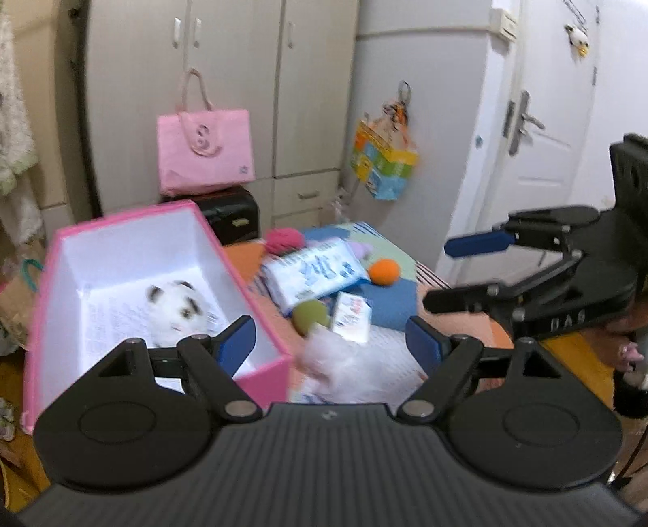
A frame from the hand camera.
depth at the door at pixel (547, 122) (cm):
83
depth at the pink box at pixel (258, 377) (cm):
18
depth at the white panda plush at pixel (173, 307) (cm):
27
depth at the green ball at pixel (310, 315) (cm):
34
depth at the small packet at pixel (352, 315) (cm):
36
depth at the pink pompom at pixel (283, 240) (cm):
43
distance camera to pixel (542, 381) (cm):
6
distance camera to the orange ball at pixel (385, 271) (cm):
43
